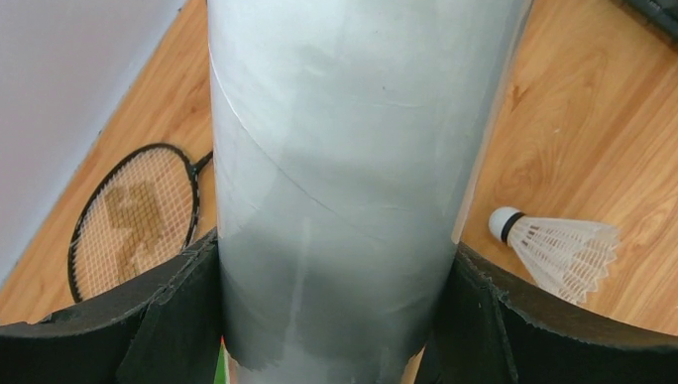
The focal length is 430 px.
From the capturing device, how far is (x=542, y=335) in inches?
2.61

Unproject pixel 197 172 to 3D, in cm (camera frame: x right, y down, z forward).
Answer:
(-16.5, -2.3, 49.8)

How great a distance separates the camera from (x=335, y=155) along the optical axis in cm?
7.4

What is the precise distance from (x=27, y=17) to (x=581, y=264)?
25.99 inches

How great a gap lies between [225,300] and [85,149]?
25.07 inches

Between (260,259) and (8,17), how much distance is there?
0.617m

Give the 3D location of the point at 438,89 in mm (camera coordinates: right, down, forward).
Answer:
(16, -17, 69)

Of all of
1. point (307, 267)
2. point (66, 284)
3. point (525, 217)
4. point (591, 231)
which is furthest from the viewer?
point (66, 284)

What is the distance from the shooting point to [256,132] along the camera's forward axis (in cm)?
7.7

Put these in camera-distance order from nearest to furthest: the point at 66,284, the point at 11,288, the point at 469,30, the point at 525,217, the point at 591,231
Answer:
the point at 469,30 < the point at 591,231 < the point at 525,217 < the point at 66,284 < the point at 11,288

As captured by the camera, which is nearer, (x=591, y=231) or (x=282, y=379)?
(x=282, y=379)

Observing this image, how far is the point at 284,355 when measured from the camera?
0.335 ft

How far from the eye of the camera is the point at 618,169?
12.05 inches

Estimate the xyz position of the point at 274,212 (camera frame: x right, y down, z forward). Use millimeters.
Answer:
(-13, 4, 84)

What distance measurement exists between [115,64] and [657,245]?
2.224 ft

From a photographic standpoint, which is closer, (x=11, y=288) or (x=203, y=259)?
(x=203, y=259)

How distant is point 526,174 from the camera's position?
1.097ft

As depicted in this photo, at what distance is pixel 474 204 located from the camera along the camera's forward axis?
347mm

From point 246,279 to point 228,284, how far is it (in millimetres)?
12

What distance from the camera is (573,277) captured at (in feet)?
0.918

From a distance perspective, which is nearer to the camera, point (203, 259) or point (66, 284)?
point (203, 259)

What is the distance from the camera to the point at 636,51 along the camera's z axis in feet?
1.052

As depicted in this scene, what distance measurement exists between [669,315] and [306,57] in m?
0.311
